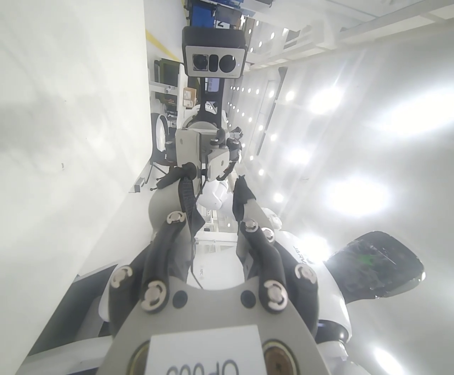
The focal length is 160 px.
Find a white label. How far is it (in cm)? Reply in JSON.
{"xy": [232, 351], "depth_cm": 4.5}
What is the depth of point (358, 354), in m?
3.272
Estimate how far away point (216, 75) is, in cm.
18.5
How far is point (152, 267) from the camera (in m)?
0.068
